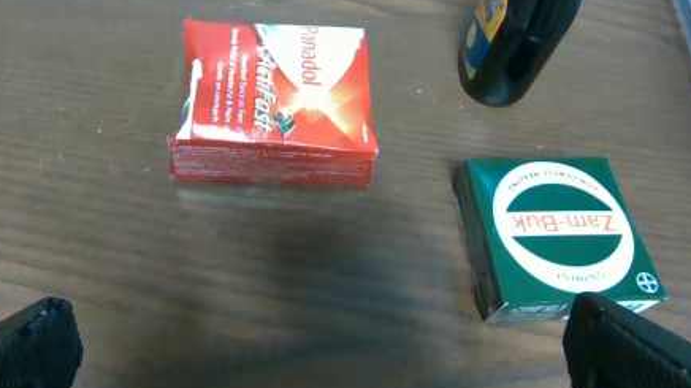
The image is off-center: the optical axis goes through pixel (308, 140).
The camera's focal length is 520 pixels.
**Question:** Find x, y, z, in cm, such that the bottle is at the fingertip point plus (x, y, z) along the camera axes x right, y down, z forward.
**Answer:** 9.4, -8.9, 12.6

